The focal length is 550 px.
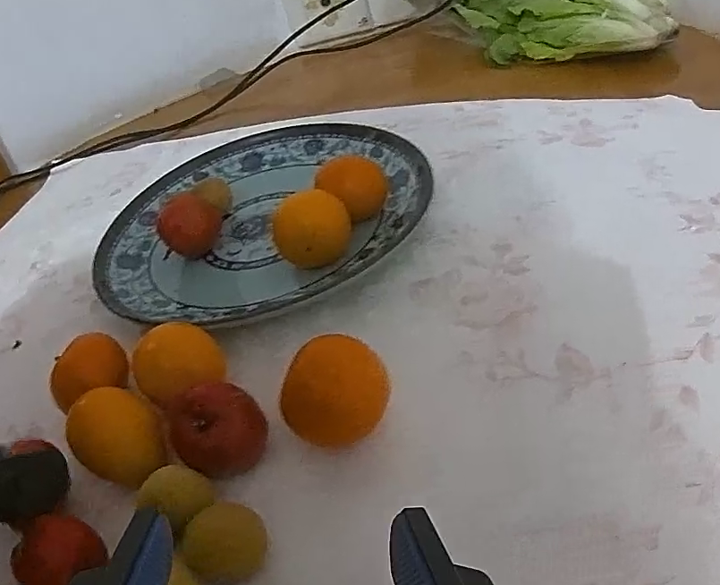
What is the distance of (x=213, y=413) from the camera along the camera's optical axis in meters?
0.16

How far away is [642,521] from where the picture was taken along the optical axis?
13.6 centimetres

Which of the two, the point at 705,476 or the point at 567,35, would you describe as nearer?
the point at 705,476

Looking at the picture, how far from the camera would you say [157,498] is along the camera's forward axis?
148 millimetres

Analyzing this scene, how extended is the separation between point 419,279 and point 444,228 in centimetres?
3.7

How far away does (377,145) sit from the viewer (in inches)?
11.87

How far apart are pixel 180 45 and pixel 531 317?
1.552 feet

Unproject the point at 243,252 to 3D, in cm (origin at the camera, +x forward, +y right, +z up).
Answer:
(26.4, -5.6, 2.0)

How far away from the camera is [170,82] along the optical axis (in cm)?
52.6

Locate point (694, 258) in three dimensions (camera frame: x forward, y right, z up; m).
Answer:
(0.210, 0.147, 0.020)

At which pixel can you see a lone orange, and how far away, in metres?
(335, 391), 0.160 metres

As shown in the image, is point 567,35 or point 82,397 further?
point 567,35

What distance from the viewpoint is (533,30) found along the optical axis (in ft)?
1.39

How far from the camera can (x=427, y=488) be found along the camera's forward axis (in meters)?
0.16

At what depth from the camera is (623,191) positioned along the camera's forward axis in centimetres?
25.5

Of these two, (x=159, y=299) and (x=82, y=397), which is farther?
(x=159, y=299)

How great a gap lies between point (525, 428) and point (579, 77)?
33.9cm

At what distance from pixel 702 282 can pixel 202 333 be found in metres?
0.20
